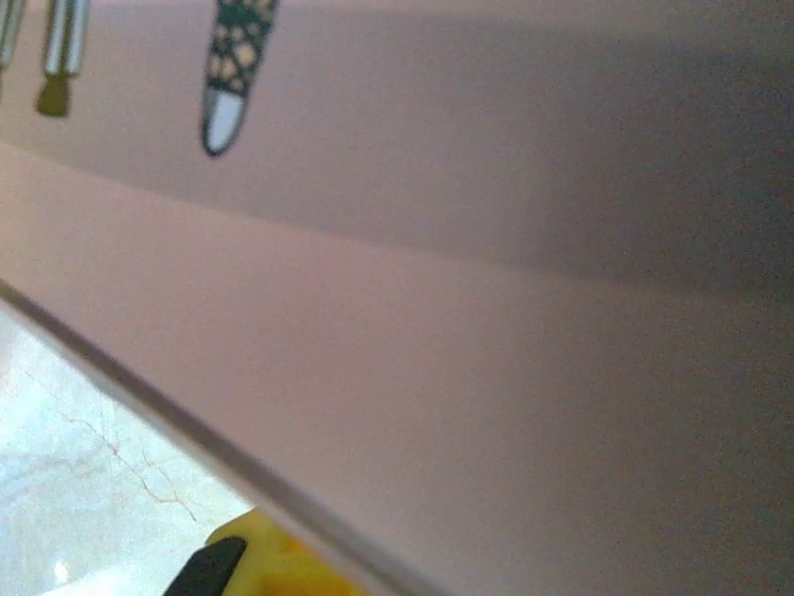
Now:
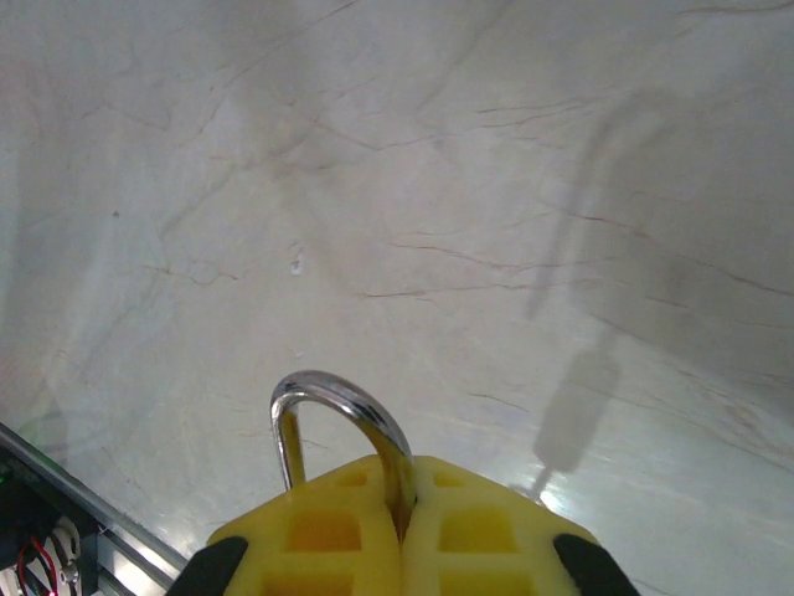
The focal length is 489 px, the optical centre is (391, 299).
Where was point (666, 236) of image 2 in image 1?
out of view
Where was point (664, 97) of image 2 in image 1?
out of view
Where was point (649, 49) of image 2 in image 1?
out of view
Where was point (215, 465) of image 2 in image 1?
out of view
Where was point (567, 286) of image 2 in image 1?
out of view
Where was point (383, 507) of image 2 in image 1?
on the gripper
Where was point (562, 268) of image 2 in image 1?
out of view
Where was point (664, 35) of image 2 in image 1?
out of view
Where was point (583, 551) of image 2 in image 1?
on the gripper
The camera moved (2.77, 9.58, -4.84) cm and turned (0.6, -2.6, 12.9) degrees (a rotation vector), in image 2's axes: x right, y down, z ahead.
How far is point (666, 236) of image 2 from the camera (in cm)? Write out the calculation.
Match in image 1: out of view, so can't triangulate
Depth ≈ 11.8 cm
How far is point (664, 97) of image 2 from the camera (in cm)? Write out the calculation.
Match in image 1: out of view, so can't triangulate
Depth ≈ 11.6 cm
